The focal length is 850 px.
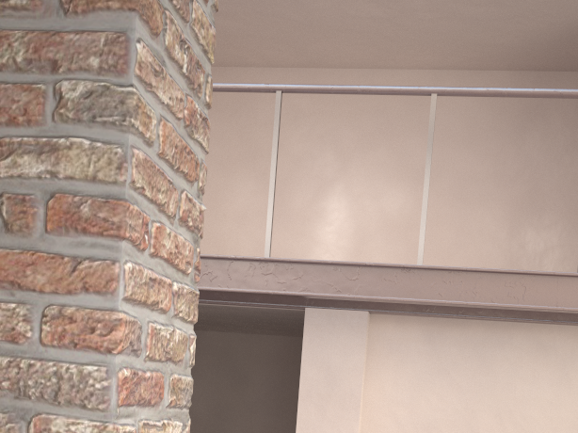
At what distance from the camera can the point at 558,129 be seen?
24.4 ft

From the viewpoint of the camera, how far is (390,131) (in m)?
7.68

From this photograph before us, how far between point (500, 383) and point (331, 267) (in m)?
1.37

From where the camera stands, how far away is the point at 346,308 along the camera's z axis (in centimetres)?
557

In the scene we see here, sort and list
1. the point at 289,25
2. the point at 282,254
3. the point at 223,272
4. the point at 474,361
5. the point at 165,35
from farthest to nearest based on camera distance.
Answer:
1. the point at 282,254
2. the point at 289,25
3. the point at 474,361
4. the point at 223,272
5. the point at 165,35

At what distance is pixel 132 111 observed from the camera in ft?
4.20

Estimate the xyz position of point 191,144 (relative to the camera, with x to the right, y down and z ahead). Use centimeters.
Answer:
(-17, -12, 158)

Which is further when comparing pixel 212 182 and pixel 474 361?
pixel 212 182

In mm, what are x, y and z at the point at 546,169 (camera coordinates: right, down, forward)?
(2115, -359, 7386)

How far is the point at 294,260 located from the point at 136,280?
12.1ft

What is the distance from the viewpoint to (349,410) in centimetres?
526

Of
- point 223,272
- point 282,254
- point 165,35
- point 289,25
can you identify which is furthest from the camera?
point 282,254

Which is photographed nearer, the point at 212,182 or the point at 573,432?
the point at 573,432

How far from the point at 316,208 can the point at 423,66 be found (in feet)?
4.68

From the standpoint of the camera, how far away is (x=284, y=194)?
772 cm

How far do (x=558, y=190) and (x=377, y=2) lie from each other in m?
2.13

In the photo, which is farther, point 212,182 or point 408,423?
point 212,182

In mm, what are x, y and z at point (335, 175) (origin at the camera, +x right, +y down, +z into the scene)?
(399, -327, 7678)

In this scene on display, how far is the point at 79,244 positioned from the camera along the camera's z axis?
4.12 ft

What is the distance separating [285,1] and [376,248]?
6.67 ft

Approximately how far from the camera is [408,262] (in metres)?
7.41

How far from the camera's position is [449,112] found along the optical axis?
7625 mm

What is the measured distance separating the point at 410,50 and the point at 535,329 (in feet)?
9.41
